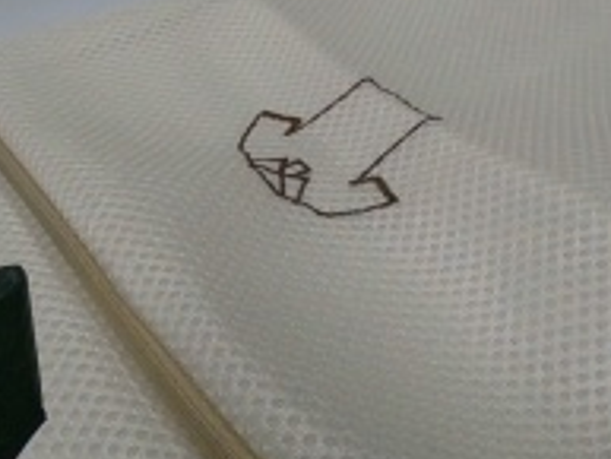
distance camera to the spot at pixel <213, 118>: 251 mm.
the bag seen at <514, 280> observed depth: 177 mm.
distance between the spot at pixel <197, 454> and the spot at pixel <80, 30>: 225 mm.
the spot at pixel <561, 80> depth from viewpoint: 246 mm.
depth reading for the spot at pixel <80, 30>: 311 mm.
